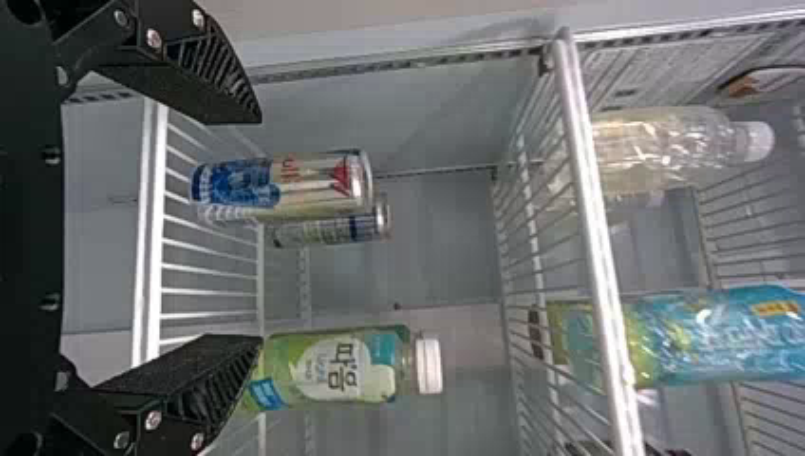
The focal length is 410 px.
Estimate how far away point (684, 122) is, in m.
0.284
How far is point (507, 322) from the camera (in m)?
0.551
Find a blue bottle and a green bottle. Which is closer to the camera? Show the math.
Blue bottle: pixel (697, 333), depth ≈ 27.6 cm
Green bottle: pixel (285, 348), depth ≈ 30.9 cm
Compare the depths: 27.6 < 30.9
Closer: blue bottle
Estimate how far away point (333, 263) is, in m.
0.602
